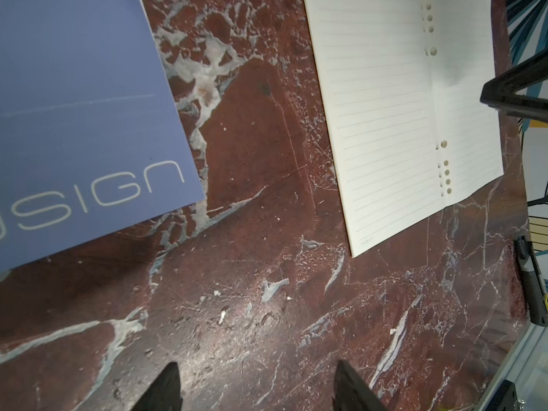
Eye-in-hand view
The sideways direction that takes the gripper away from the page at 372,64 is left.
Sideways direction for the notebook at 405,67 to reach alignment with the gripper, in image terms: left.
